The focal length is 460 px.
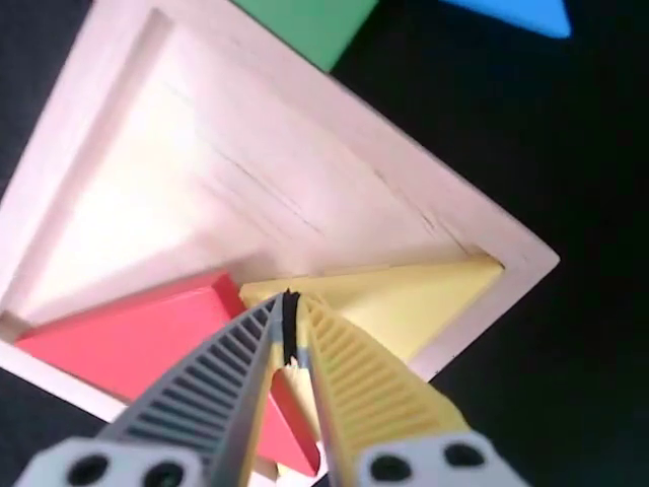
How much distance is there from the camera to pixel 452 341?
0.143m

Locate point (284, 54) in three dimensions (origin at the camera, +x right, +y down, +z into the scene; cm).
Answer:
(-0.7, -4.3, 10.9)

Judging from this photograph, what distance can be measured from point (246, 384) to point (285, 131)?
6.1cm

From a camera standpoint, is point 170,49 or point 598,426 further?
point 598,426

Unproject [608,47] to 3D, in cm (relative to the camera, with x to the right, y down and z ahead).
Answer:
(7.0, -4.5, 10.9)

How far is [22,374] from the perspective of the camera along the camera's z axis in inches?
5.94

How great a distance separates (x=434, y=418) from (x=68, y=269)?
0.365ft

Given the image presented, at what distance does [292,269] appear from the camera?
0.138 m

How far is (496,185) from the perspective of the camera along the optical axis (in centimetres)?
12.3

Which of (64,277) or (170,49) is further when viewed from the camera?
(64,277)

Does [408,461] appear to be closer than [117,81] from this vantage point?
Yes

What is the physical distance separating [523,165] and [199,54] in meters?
0.086

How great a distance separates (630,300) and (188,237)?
0.133 m

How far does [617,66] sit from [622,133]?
0.017 meters

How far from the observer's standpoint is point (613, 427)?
0.161 meters

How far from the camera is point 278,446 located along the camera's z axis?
0.162 meters

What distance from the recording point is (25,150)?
12.0 centimetres

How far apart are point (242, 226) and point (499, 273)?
0.075 meters

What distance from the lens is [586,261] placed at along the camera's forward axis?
0.133 m

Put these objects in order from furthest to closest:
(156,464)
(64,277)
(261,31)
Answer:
(64,277), (261,31), (156,464)

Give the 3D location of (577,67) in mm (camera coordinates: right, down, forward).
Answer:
(64, -41, 111)

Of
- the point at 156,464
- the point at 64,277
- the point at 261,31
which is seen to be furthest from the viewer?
the point at 64,277

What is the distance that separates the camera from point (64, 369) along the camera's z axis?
15.0 centimetres
